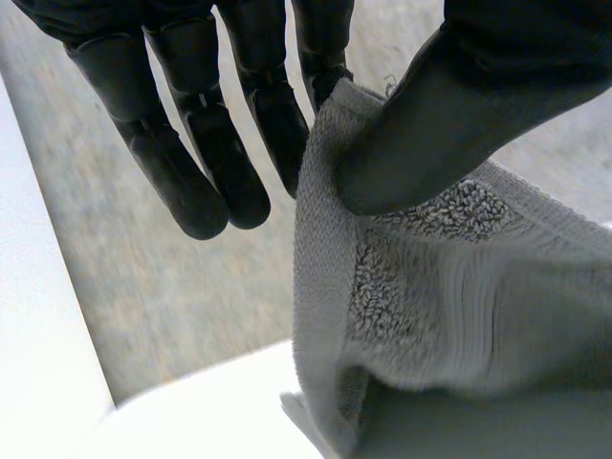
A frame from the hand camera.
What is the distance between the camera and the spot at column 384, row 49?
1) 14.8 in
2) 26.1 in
2) 26.1 in
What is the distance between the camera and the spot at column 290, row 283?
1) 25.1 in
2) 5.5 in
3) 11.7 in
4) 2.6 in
1) 25.1 in
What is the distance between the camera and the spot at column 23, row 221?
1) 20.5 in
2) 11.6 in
1) 20.5 in
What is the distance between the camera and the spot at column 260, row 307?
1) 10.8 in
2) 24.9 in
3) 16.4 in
2) 24.9 in
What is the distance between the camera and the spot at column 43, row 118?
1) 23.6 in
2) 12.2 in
1) 23.6 in
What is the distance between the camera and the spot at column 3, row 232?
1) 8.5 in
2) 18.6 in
2) 18.6 in
